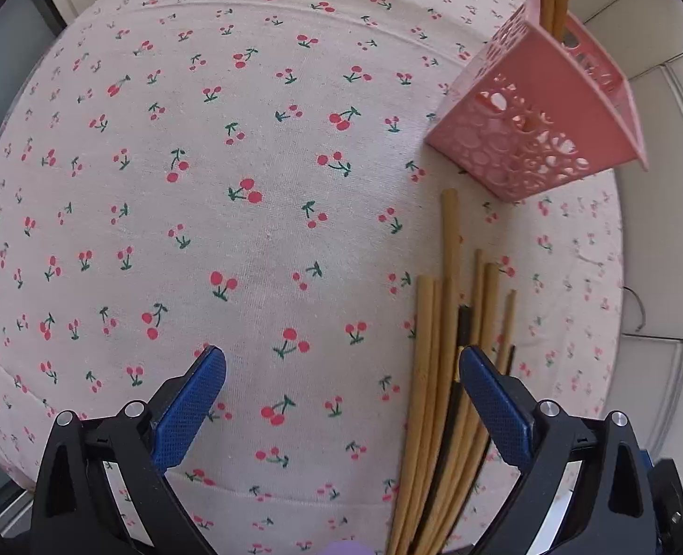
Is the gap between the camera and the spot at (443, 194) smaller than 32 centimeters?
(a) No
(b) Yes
(b)
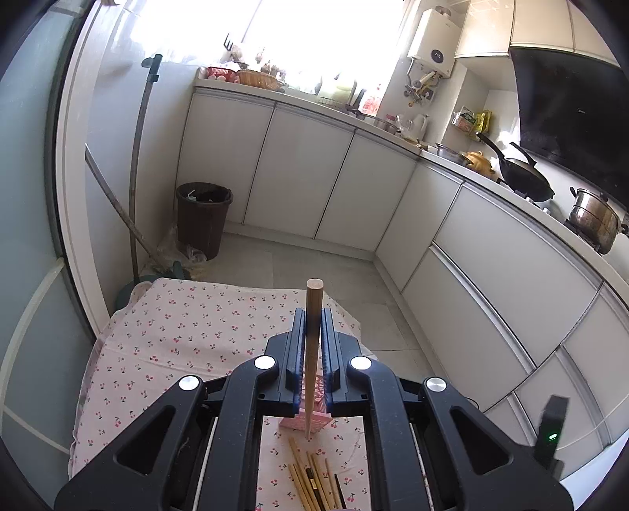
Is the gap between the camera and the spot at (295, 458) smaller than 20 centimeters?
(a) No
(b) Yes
(a)
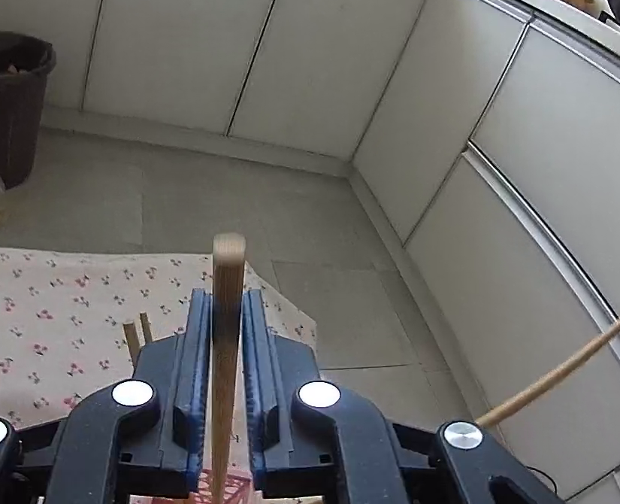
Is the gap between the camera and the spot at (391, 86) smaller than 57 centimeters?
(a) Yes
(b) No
(b)
